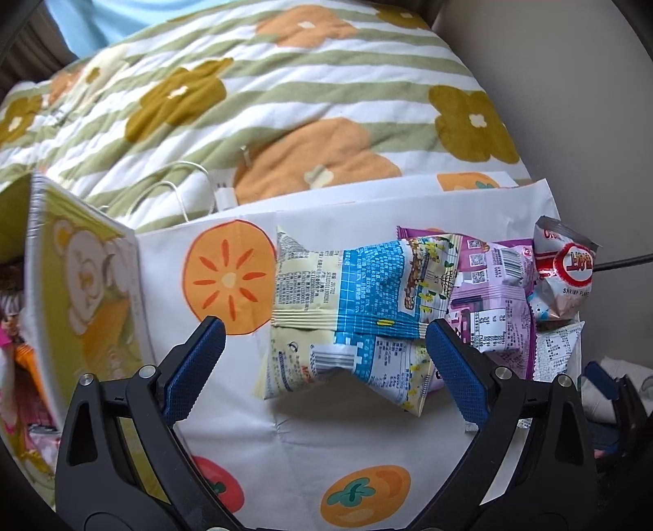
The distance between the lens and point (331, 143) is 19 in.
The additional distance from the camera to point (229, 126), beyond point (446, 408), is 10 in.
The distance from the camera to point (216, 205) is 15 in.
